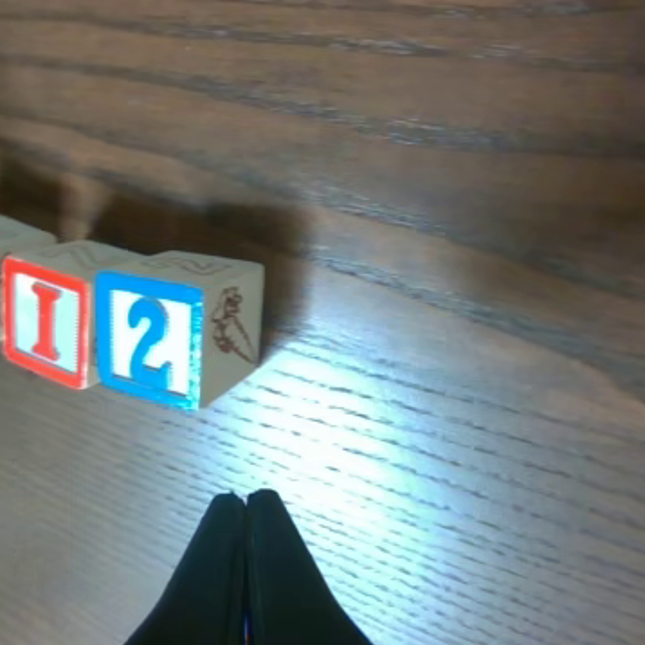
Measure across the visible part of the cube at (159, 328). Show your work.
Real size ~ 4.1 cm
Edge pixels: (95, 325), (261, 334)
Apparent size = sqrt((261 - 95)**2 + (334 - 325)**2) = 166 px
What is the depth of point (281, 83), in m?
0.134
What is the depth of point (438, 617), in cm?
14.9
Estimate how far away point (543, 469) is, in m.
0.128
